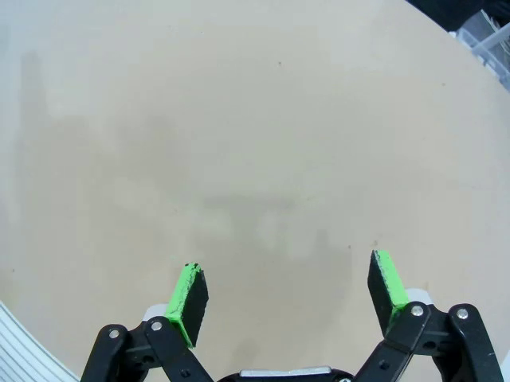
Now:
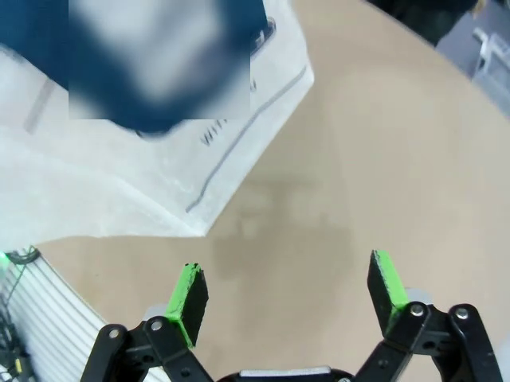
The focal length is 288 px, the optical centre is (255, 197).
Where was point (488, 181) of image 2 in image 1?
[487, 139]
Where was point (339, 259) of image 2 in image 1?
[317, 236]
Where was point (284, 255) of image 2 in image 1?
[241, 233]
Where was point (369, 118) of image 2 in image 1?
[343, 59]
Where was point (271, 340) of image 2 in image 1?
[230, 353]
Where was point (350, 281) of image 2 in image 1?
[333, 266]
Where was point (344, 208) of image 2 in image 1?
[319, 167]
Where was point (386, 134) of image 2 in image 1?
[365, 78]
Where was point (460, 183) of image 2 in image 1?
[458, 139]
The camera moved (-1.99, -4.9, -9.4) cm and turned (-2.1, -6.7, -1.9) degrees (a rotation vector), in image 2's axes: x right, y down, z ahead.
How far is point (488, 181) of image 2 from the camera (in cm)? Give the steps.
Match in image 1: (487, 139)
Lens distortion: too large to triangulate
Estimated depth ≈ 33.4 cm
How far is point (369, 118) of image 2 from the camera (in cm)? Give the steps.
Match in image 1: (343, 59)
Lens distortion: too large to triangulate
Estimated depth ≈ 34.7 cm
